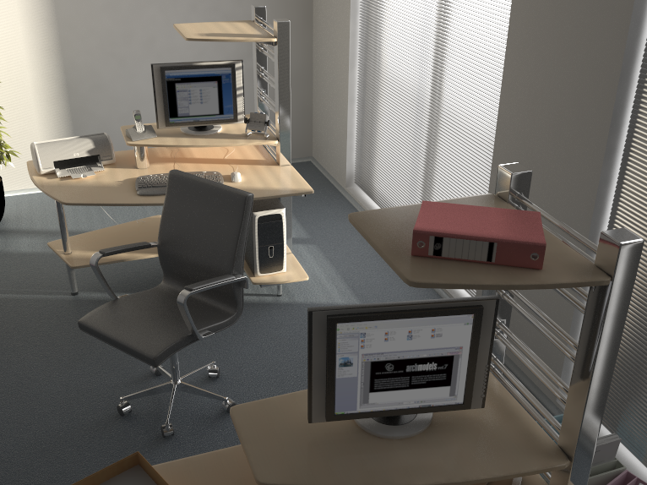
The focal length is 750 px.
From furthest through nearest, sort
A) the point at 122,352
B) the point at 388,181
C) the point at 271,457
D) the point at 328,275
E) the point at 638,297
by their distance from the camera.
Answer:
1. the point at 388,181
2. the point at 328,275
3. the point at 122,352
4. the point at 638,297
5. the point at 271,457

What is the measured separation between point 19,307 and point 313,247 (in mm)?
1882

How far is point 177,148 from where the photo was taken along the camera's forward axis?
4709 millimetres

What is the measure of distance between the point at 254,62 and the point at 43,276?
187 centimetres

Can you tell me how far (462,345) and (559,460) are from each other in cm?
42

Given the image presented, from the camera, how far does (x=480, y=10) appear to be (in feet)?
13.4

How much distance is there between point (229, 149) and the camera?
470cm

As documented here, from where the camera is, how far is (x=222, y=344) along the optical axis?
409 centimetres

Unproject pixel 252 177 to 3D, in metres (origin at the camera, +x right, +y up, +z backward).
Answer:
(-0.40, 0.37, -4.29)

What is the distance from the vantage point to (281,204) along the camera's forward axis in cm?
438

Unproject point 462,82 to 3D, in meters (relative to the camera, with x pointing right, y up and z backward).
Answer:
(0.77, 0.89, -4.15)

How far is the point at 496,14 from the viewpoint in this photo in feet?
12.2

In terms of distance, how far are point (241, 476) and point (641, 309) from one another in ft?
5.91

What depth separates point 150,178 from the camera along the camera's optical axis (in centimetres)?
419

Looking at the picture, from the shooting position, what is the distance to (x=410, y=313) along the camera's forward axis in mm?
1974

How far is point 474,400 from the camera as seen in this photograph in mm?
2162

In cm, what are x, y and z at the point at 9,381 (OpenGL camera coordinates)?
(-157, -70, -378)

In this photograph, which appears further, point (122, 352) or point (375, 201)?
point (375, 201)

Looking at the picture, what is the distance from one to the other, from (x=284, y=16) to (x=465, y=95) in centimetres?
240

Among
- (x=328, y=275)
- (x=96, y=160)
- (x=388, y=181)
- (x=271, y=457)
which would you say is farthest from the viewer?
(x=388, y=181)

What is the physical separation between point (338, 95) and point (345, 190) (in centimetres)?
73

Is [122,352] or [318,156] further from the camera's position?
[318,156]
